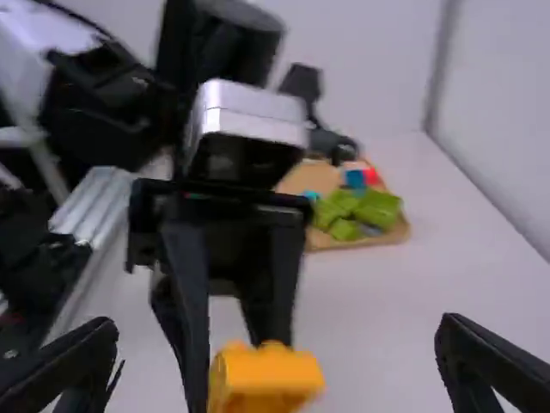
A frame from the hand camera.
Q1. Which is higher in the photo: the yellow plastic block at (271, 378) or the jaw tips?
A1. the jaw tips

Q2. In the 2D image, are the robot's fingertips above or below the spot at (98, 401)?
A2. above

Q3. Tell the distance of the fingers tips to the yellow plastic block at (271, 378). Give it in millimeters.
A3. 19 millimeters

